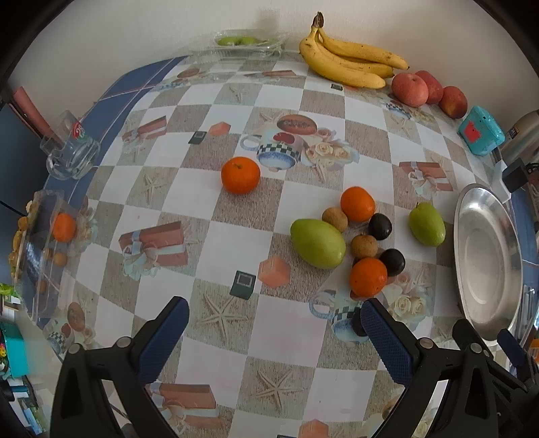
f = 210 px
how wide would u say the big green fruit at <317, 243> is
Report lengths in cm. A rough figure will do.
around 5 cm
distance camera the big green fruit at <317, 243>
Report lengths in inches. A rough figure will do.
around 6 in
